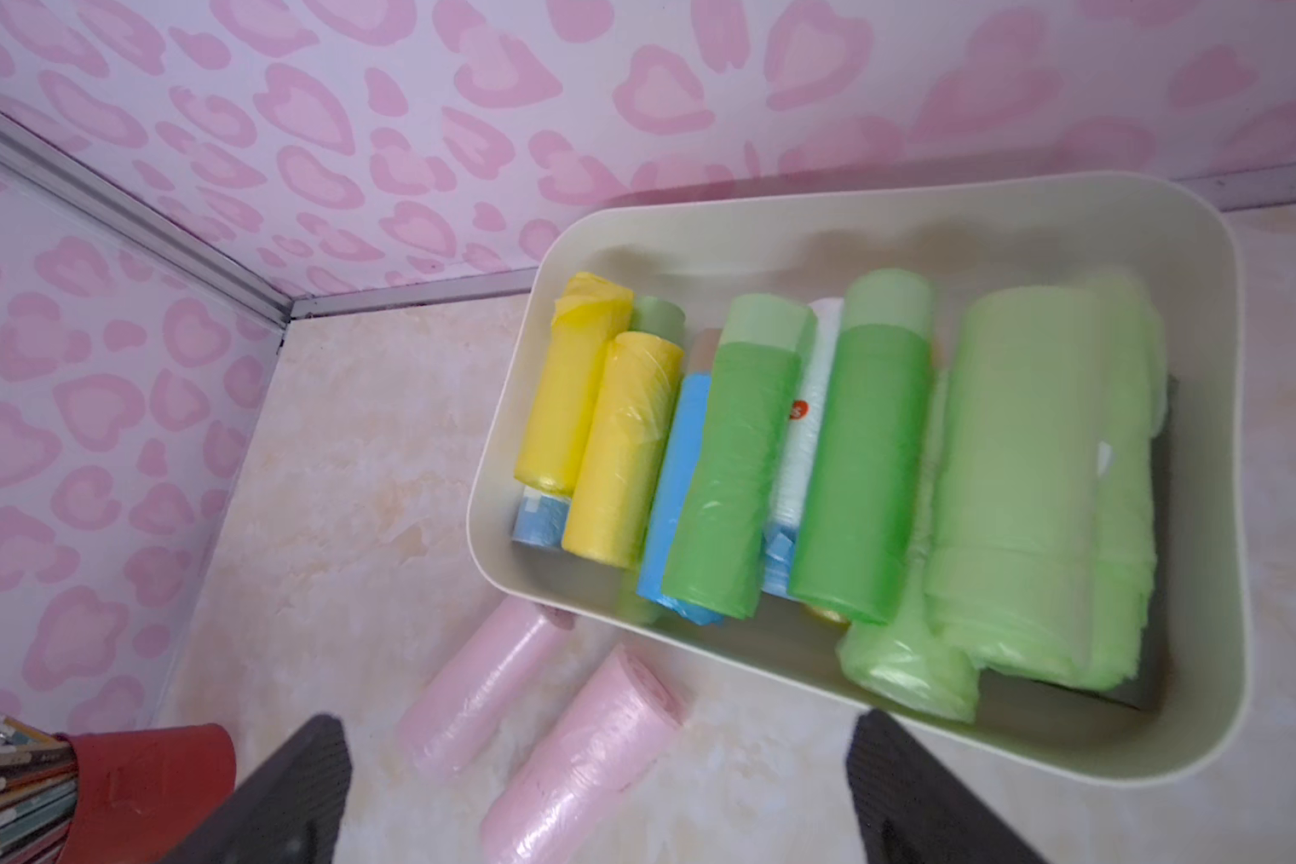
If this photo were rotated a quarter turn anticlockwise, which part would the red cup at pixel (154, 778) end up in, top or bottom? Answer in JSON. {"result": "bottom"}
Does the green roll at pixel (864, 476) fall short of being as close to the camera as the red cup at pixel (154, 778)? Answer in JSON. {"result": "no"}
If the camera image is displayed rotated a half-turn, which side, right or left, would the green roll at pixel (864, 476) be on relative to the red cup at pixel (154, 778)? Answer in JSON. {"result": "left"}
